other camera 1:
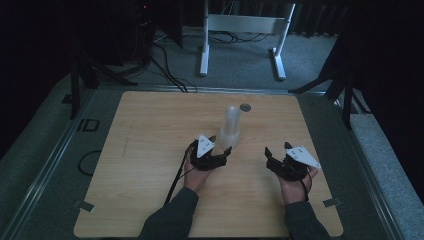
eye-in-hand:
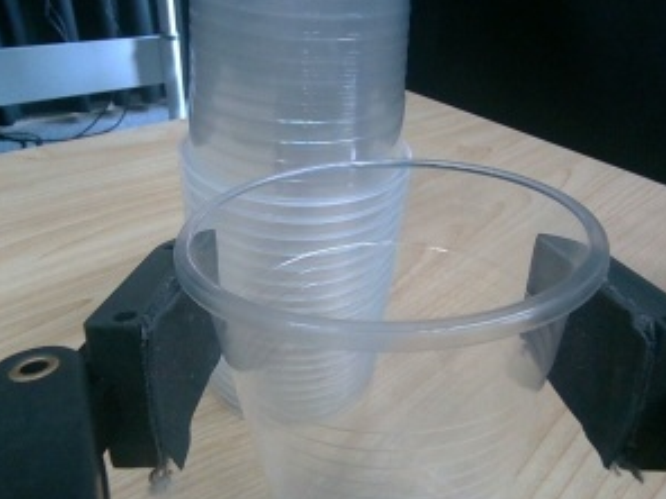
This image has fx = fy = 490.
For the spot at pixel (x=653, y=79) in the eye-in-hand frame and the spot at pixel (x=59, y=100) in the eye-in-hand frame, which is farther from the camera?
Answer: The spot at pixel (x=59, y=100) in the eye-in-hand frame
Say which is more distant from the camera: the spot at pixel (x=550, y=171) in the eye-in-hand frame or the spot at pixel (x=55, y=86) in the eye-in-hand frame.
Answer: The spot at pixel (x=55, y=86) in the eye-in-hand frame
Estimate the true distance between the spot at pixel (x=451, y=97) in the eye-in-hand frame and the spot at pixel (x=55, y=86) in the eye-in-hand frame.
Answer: 1.170 m
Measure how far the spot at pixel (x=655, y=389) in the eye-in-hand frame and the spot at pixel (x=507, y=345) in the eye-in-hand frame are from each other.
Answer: 0.024 m
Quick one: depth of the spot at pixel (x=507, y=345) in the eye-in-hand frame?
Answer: 0.068 m
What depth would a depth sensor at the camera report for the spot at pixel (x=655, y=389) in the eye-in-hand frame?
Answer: 0.071 m
